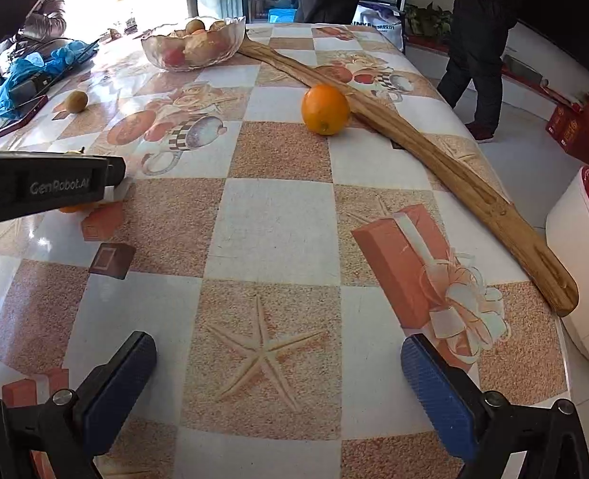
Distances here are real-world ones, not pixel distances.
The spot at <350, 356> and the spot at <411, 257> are 0.060 m apart.
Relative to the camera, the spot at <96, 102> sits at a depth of 0.243 m.
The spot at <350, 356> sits 0.111 m from the camera.
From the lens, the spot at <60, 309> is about 0.112 m away.
